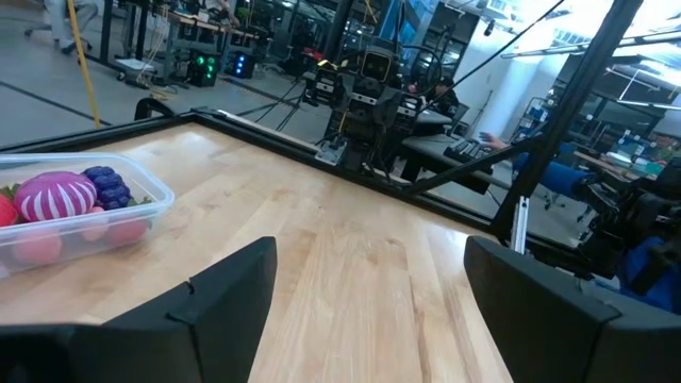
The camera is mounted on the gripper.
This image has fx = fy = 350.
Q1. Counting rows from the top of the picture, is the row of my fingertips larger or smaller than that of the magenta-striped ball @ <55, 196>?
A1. Larger.

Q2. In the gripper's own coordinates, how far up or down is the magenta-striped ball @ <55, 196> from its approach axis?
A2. 4 cm down.

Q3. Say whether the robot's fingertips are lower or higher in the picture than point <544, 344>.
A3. Higher.

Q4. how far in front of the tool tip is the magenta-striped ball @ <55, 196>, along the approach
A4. 17 cm.

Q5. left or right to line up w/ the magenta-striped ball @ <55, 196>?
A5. Left.

